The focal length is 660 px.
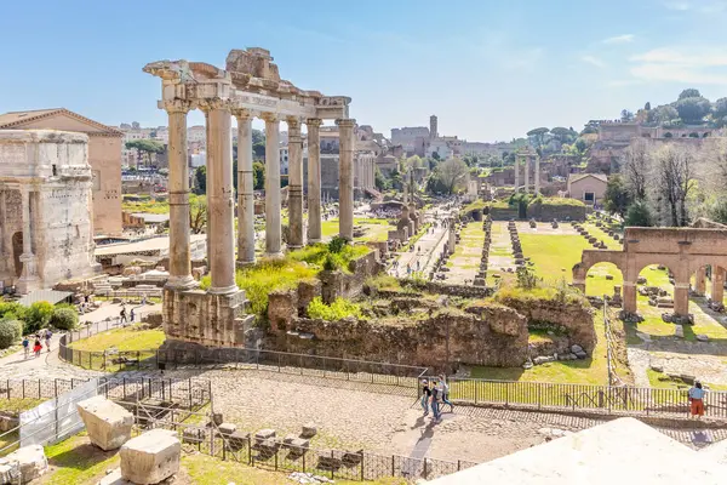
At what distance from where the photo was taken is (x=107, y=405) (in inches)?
489

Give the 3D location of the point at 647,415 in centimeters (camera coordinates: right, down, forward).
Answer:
(587, 357, 1372)

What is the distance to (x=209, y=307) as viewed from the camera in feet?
59.4

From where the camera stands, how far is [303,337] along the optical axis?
1862cm

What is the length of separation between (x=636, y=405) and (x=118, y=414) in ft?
38.0

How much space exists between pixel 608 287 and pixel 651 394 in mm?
21888

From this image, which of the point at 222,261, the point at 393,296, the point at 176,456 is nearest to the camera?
the point at 176,456

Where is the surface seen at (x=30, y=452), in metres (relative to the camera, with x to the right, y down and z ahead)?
(-5.63, 3.56, 11.24)

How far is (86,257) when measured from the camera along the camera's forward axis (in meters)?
42.0

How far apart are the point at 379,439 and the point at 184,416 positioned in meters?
4.33

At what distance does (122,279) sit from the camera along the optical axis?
3916 cm

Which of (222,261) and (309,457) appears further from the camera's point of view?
(222,261)

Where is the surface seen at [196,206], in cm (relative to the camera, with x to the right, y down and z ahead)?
(-1635, -351, 6519)

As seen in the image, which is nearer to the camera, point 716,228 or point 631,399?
point 631,399

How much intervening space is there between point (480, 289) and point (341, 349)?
337 inches

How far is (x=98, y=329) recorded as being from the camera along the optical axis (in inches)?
1109

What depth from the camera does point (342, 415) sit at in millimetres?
14117

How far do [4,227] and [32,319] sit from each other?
13835 millimetres

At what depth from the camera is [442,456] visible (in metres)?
12.2

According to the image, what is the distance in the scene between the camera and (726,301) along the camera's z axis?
34.1 meters

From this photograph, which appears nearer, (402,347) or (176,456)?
(176,456)

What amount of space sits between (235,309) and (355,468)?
24.6 ft

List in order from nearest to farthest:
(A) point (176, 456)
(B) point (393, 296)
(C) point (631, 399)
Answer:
(A) point (176, 456) → (C) point (631, 399) → (B) point (393, 296)
